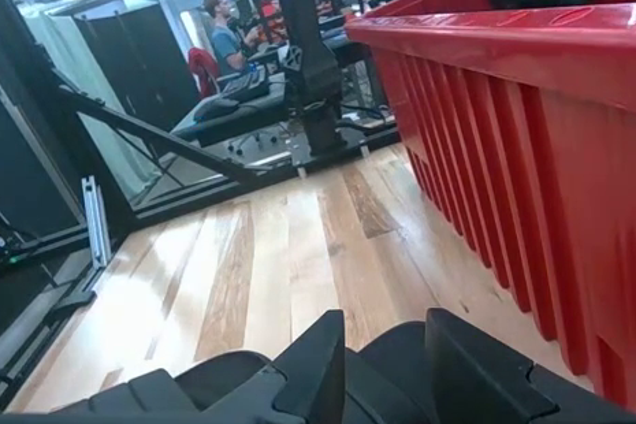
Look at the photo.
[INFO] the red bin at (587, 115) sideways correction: 6.6 cm right
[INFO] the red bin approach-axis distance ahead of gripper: 5.1 cm
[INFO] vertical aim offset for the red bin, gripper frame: 4.6 cm up
